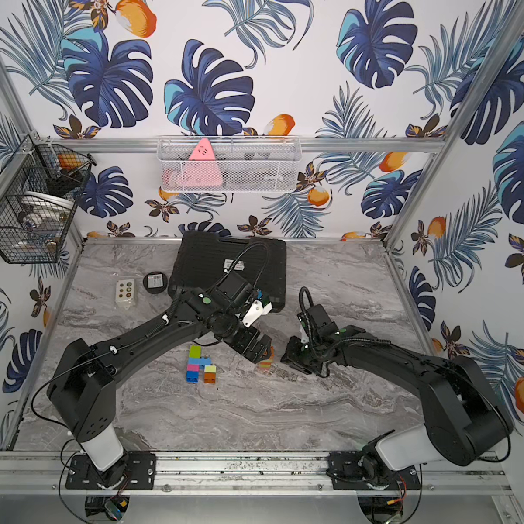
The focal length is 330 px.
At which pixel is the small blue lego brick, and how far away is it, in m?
(192, 377), 0.893 m
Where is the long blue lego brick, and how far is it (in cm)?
(198, 360), 91.9 cm
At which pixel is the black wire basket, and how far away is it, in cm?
(26, 217), 85.2 cm
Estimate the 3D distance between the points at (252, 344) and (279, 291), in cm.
32.9
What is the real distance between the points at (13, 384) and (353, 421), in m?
0.896
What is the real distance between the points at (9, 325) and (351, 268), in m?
1.086
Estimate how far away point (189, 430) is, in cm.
82.5
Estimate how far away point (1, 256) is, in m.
0.778
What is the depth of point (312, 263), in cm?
118.4
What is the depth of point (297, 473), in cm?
77.0
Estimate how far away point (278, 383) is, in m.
0.899
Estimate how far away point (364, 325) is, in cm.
101.5
